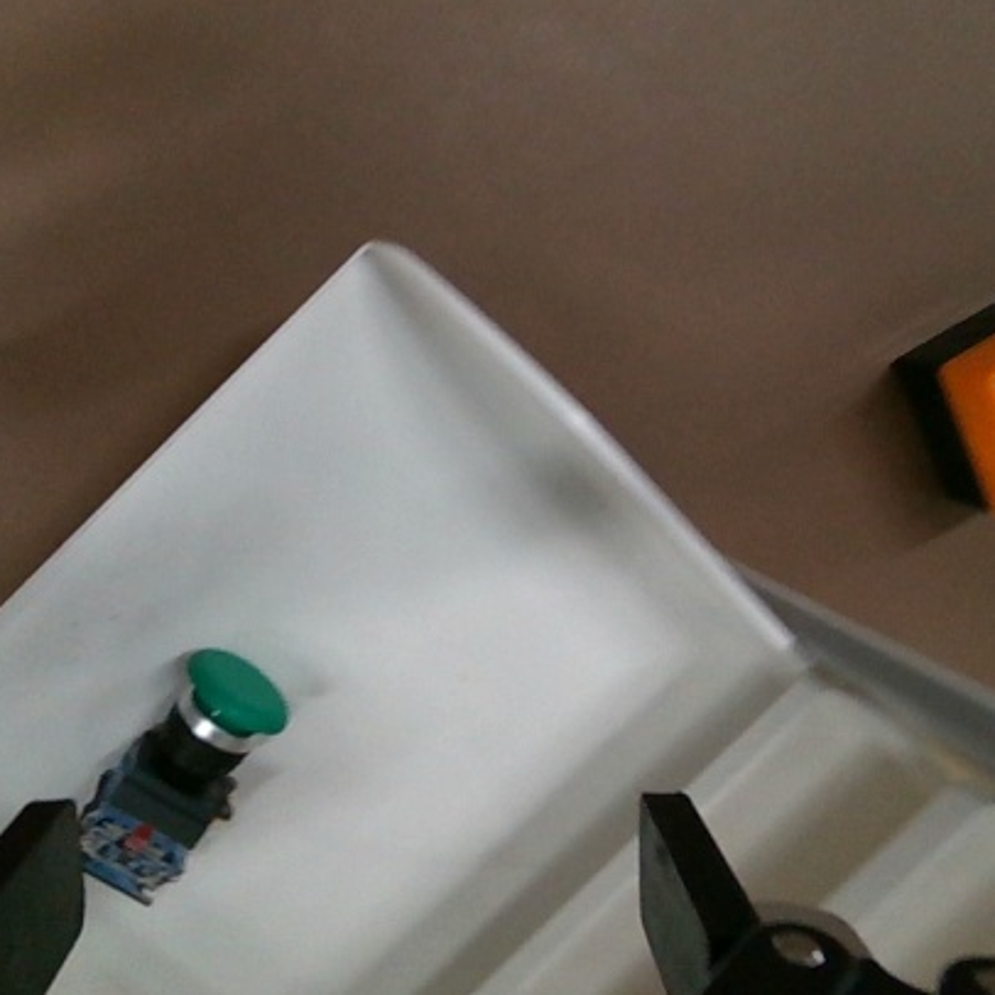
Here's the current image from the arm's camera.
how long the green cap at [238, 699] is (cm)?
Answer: 3.8 cm or so.
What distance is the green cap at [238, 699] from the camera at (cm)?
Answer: Its depth is about 30.9 cm.
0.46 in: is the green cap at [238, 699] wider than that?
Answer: Yep.
